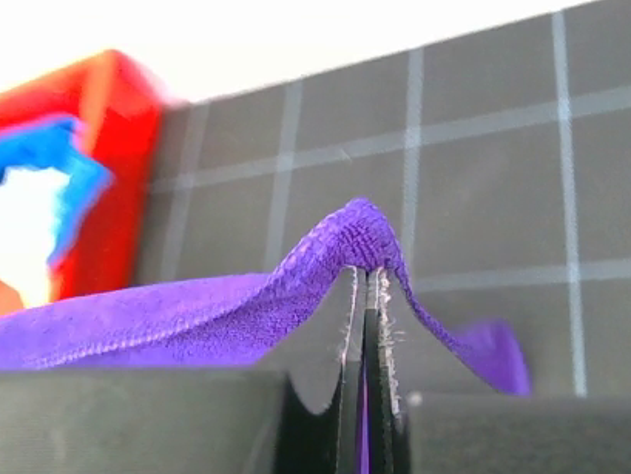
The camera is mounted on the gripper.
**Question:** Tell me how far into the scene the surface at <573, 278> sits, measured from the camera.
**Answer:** The distance between the lens and the surface at <573, 278> is 333 mm.

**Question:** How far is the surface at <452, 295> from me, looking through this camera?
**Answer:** The distance between the lens and the surface at <452, 295> is 370 mm.

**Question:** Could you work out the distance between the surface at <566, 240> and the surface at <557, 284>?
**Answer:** As the crow flies, the surface at <566, 240> to the surface at <557, 284> is 27 mm.

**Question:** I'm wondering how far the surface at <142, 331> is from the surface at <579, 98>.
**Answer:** The distance from the surface at <579, 98> to the surface at <142, 331> is 293 mm.

